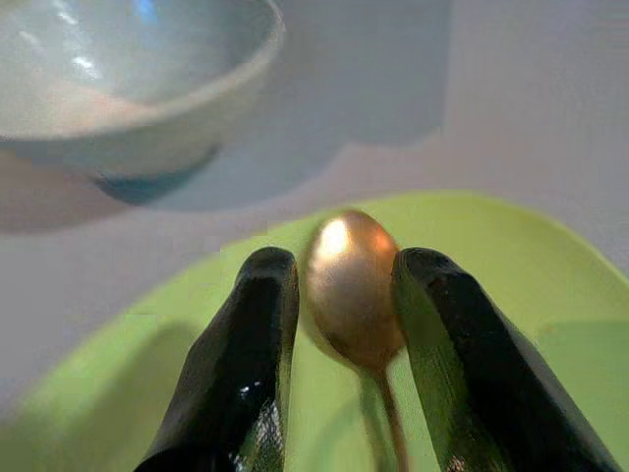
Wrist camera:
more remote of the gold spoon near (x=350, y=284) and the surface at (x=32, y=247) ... surface at (x=32, y=247)
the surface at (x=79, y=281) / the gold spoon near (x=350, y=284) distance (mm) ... 109
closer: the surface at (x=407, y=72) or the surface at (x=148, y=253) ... surface at (x=148, y=253)
